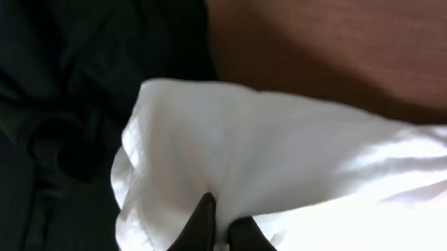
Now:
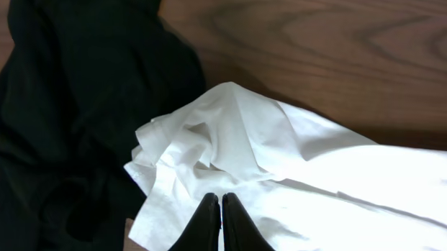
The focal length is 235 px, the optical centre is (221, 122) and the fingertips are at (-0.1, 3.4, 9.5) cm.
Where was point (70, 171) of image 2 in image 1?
[60, 108]
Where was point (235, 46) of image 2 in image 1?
out of view
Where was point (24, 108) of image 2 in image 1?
[3, 37]
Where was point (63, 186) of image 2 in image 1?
[52, 123]
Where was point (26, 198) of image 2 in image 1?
[13, 134]
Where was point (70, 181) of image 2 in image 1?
[60, 118]
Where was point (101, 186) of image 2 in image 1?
[96, 127]
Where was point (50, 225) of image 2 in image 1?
[42, 162]
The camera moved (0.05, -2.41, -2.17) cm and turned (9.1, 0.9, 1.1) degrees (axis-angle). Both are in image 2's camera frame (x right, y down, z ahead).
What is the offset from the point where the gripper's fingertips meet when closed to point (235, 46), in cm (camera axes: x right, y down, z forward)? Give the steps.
In image 1: out of view, so can't triangulate
Depth by eye ≈ 29.1 cm
Right of the camera = (x − centre x) × depth / focal length = (235 − 221) × 29.1 / 235 = 1.7 cm
Down from the camera = (y − centre y) × depth / focal length = (46 − 122) × 29.1 / 235 = -9.4 cm
Offset = (right, down, depth) − fingertips = (1.7, -9.4, 29.1) − (-0.1, 3.4, 9.5) = (1.8, -12.8, 19.6) cm
Would the fingertips close on that exact spot? no
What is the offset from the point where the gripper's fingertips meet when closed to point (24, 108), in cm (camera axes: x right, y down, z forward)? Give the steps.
In image 1: (3, 37)
Lens distortion: small
Corrected for the turn = (3, 37) rotated by (-9.1, -0.9, -1.1) degrees = (4, 80)
Shift in y = 80 − 108 = -28 px
Pixels from centre = 80 − 122 = -42 px
Depth = (focal length × move down − pixels from centre × move ahead) / shift = (235 × (-2.41) − (-42) × (-2.17)) / (-28) = (-566.35 − 91.14) / (-28) = -657.49 / (-28) = 23.5 cm
Right of the camera ≈ -20.0 cm
Down from the camera ≈ -1.5 cm
Offset = (right, down, depth) − fingertips = (-20.0, -1.5, 23.5) − (-0.1, 3.4, 9.5) = (-19.9, -4.9, 14.0) cm
Would the fingertips close on that exact spot? no
